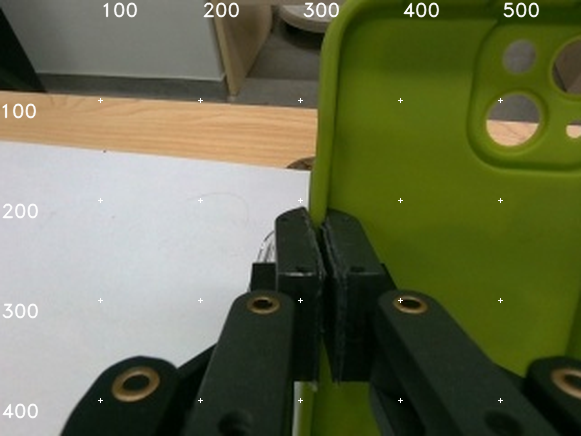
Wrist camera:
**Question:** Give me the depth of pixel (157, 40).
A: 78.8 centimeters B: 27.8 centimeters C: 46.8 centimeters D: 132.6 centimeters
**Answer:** D

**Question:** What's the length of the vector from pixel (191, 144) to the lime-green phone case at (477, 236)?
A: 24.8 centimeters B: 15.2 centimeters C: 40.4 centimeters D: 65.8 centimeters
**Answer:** A

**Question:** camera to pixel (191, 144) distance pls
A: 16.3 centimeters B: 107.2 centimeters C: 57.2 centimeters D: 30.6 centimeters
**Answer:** D

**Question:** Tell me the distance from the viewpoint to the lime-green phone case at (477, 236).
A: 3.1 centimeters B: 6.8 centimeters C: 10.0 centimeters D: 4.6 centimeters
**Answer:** C

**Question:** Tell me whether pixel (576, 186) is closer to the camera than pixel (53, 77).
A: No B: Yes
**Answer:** B

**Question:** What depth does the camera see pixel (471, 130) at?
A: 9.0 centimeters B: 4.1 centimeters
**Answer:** A

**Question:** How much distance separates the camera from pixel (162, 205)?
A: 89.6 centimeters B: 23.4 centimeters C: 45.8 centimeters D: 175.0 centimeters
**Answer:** B

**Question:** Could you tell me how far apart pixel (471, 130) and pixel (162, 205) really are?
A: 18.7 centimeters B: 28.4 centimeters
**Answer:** A

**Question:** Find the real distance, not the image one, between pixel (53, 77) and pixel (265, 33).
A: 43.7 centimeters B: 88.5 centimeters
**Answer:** B

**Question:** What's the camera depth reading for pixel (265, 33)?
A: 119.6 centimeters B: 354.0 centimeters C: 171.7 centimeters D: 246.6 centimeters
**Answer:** C

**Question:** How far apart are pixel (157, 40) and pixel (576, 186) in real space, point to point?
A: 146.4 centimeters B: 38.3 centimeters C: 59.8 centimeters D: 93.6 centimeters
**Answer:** A

